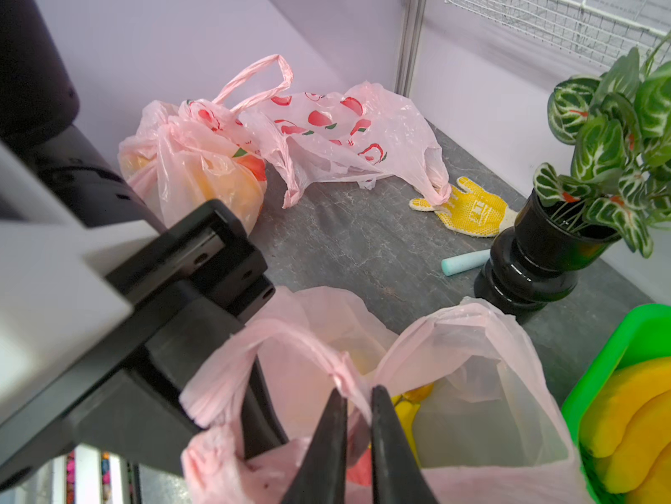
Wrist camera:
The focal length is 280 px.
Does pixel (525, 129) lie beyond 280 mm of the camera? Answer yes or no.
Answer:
Yes.
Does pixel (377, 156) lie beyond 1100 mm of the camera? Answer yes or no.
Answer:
No.
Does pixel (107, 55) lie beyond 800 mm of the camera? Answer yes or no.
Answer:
No.
